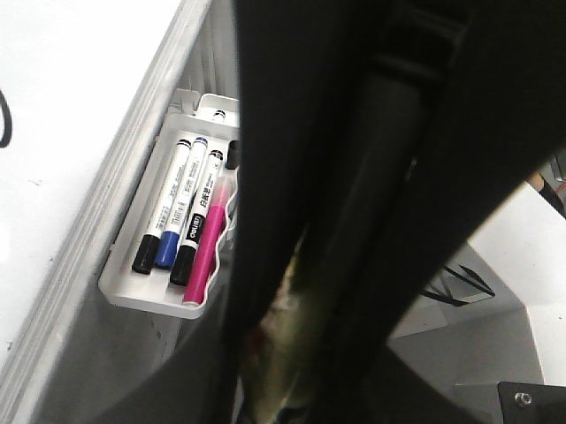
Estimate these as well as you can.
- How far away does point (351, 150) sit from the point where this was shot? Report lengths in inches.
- Looks like 2.8 in.
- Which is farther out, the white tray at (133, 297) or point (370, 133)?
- That would be the white tray at (133, 297).
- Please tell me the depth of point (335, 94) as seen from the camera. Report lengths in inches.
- Around 2.5 in.
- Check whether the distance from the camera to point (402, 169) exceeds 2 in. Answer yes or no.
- yes
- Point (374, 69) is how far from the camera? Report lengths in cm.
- Depth: 6.6 cm.
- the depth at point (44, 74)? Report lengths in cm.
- Approximately 20.4 cm.
